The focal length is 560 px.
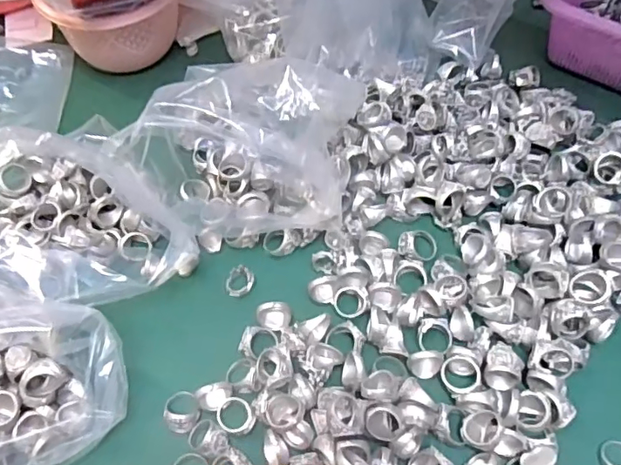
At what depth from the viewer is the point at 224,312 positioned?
18.33 inches

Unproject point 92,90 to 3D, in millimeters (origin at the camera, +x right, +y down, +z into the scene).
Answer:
(-229, -149, 580)

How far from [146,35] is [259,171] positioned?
199 mm

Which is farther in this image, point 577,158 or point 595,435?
point 577,158

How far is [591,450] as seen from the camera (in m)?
0.39

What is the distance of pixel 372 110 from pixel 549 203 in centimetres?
17.0

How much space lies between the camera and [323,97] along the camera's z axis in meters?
0.52

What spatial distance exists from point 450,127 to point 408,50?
100 millimetres

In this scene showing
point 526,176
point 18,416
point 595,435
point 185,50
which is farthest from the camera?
point 185,50

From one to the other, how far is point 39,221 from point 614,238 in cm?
46.2

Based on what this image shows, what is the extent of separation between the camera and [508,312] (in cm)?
41.9

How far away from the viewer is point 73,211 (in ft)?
1.49

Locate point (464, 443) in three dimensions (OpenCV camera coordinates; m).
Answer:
(0.102, 0.142, 0.385)

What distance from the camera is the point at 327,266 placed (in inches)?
18.11

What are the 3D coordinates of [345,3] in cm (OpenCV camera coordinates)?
(2.9, -20.0, 50.3)

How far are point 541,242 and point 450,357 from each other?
0.380ft

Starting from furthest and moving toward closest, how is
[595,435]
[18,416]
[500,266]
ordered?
[500,266] > [595,435] > [18,416]

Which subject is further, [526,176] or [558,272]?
[526,176]

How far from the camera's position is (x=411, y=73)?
0.58 meters

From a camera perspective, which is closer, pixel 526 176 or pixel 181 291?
pixel 181 291

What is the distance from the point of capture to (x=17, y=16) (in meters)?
0.64

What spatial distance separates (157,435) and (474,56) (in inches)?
17.54

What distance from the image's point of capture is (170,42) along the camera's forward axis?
0.59 metres
